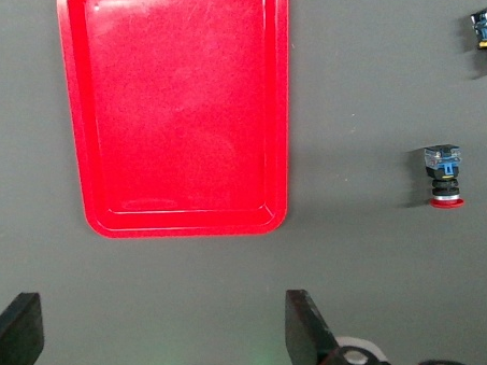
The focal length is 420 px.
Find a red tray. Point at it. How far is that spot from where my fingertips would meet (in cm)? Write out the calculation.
Where the fingertips would meet: pixel (165, 318), depth: about 16.4 cm
Red tray: pixel (175, 96), depth: about 52.8 cm
Forward = object depth - fingertip depth = 52.8 - 16.4 = 36.4 cm
Right of the fingertips: about -1.0 cm
Down from the fingertips: about -14.4 cm
Straight-line distance = sqrt(forward^2 + right^2 + down^2) = sqrt(36.4^2 + (-1.0)^2 + (-14.4)^2) = 39.2 cm
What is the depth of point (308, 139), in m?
0.535
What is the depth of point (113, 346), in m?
0.636
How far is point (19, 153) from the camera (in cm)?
56.0
